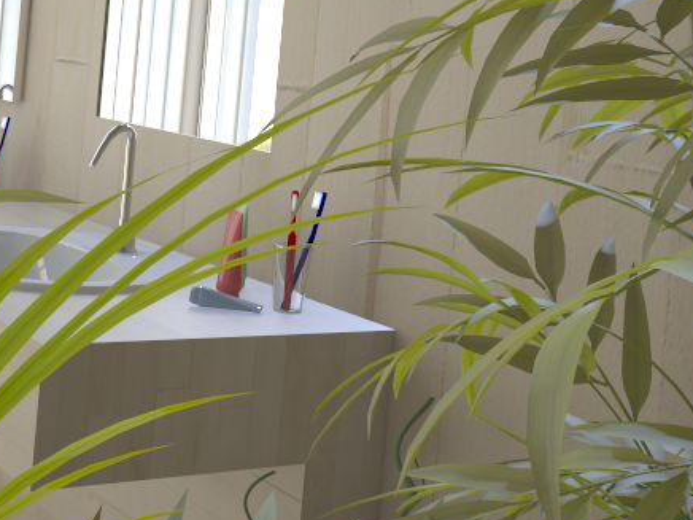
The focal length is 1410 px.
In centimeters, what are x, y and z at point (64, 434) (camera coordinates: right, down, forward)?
(-34, 21, 173)

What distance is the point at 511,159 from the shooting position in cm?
181

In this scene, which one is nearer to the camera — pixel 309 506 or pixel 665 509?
pixel 665 509

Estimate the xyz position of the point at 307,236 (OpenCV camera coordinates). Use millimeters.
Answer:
(-60, -37, 2181)

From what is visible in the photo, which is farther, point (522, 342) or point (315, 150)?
point (315, 150)

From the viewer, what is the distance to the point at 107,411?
1.76m

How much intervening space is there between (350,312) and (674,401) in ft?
1.99

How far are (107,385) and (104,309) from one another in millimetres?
210

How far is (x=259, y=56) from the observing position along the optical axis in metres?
2.29

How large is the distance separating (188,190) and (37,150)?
288cm

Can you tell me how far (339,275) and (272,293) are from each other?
0.44 feet

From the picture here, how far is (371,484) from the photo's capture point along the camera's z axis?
2026mm

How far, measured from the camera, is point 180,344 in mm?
1805

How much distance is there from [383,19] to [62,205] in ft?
3.69

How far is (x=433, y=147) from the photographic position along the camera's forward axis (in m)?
1.93

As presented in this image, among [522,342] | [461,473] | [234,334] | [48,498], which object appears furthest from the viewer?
[48,498]

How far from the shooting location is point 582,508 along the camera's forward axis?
647 mm

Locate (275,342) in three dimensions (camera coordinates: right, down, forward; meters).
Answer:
(-0.09, 0.11, 1.89)

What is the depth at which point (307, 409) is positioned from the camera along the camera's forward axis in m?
1.94

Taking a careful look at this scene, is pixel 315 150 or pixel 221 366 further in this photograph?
pixel 315 150

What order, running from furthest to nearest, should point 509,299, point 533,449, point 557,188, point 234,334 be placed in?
point 234,334 → point 557,188 → point 509,299 → point 533,449

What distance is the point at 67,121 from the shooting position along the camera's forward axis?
9.49 ft

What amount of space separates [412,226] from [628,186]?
1.31 ft
